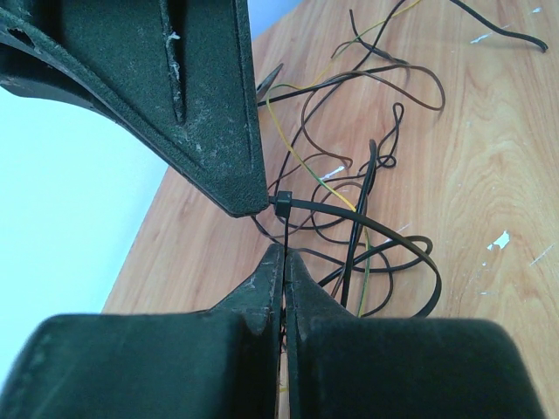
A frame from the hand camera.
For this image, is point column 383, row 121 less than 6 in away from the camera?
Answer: No
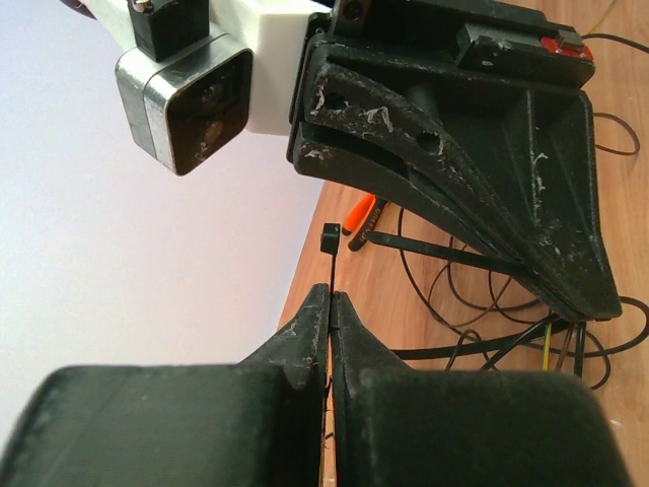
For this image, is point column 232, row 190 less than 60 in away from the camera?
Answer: Yes
